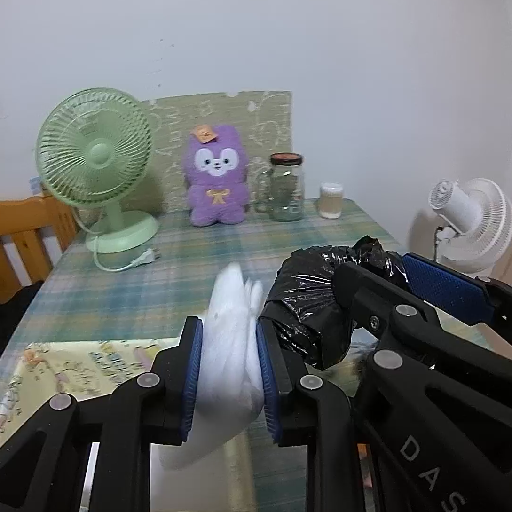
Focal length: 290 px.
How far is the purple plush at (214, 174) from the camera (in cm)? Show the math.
Physical size ≈ 12.7 cm
Edges: (186, 177), (245, 172)
Size in pixels = √((245 - 186)² + (177 - 172)²) = 59 px
Depth = focal length × physical size / size in pixels = 290 × 12.7 / 59 = 62.4 cm
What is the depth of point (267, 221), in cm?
63.6
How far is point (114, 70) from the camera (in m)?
0.527
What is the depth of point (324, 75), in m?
0.574
